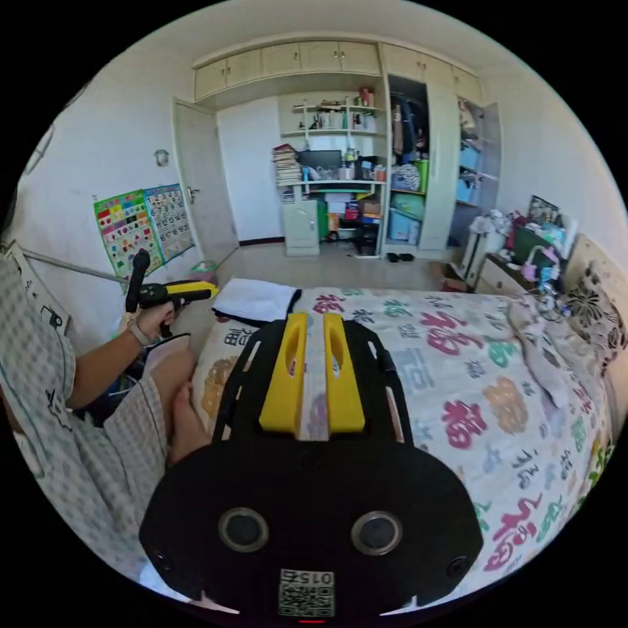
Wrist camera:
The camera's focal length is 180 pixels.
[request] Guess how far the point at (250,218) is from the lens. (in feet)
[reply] About 7.8 feet.
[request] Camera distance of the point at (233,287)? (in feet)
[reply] About 2.1 feet.
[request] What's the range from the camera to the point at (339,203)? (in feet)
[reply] About 6.4 feet.
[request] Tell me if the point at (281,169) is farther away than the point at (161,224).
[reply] Yep.
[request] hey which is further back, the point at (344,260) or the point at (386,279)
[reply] The point at (344,260).
